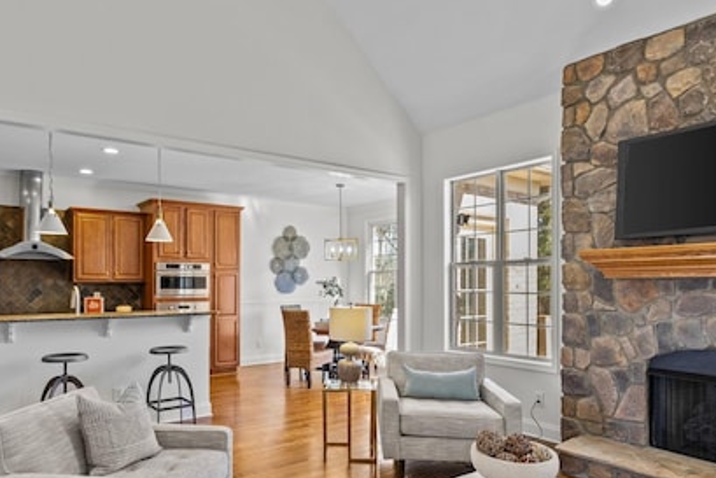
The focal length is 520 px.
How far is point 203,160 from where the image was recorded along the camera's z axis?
5947 mm

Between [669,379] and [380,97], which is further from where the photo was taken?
[380,97]

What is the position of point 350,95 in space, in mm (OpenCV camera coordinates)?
(-80, -1308, 4974)

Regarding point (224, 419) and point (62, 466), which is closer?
point (62, 466)

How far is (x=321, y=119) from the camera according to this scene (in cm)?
473

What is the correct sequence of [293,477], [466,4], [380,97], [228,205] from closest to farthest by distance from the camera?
1. [293,477]
2. [466,4]
3. [380,97]
4. [228,205]

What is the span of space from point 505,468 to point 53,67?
349 cm

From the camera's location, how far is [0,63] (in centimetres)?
314

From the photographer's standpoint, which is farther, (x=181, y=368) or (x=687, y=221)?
(x=181, y=368)

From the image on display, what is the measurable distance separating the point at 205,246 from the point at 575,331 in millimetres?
5115

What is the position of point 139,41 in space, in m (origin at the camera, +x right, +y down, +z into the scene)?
(-1.55, -1.38, 3.72)

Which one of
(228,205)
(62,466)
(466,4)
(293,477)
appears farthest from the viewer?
(228,205)

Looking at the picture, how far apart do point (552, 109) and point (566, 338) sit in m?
1.87

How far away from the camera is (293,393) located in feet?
19.7

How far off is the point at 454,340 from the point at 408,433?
203 cm

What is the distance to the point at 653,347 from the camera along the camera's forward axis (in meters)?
3.64

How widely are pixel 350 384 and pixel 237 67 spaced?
8.60 ft

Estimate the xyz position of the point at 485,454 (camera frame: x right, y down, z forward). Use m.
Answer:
(0.52, 0.89, 2.12)

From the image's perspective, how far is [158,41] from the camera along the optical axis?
12.5 ft

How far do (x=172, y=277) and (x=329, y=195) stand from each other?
2753 millimetres

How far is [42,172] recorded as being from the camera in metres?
6.37

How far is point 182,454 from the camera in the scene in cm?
253

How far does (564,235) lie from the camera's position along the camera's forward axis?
415cm
